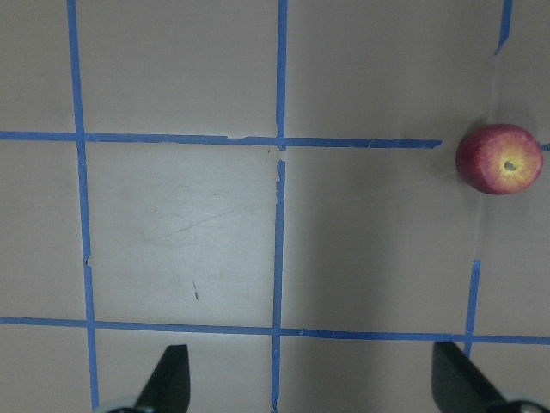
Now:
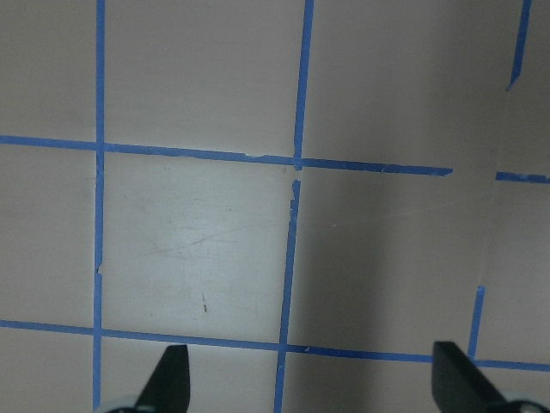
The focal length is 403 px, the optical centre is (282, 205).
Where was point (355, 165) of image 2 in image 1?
[340, 142]
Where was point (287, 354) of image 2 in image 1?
[281, 337]
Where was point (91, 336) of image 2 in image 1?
[85, 329]
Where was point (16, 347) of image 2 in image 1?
[12, 342]
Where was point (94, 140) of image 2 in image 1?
[73, 131]
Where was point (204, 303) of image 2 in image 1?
[195, 290]
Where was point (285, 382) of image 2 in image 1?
[282, 366]
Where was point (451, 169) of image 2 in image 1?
[440, 141]
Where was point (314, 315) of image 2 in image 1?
[307, 297]
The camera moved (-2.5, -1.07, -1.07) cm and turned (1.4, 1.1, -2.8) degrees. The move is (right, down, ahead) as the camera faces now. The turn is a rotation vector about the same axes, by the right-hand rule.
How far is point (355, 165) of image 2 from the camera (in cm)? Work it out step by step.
Same point in image 1: (340, 142)
Lens distortion: small
With the camera's turn undone = (340, 142) rotated by (-1.4, -1.1, 2.8) degrees = (335, 155)
Disparity in x = 335 - 355 = -20 px
Pixels from centre = 335 - 282 = 53 px
Depth = (focal length * move right - pixels from centre * move ahead) / disparity = (403 * (-2.5) - 53 * (-1.07)) / (-20) = (-1007.5 - (-56.71)) / (-20) = -950.79 / (-20) = 47.5 cm
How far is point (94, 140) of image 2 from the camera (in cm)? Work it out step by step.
Same point in image 1: (73, 131)
Lens distortion: small
With the camera's turn undone = (73, 131) rotated by (-1.4, -1.1, 2.8) degrees = (68, 130)
Disparity in x = 68 - 94 = -26 px
Pixels from centre = 68 - 282 = -214 px
Depth = (focal length * move right - pixels from centre * move ahead) / disparity = (403 * (-2.5) - (-214) * (-1.07)) / (-26) = (-1007.5 - 228.98) / (-26) = -1236.48 / (-26) = 47.6 cm
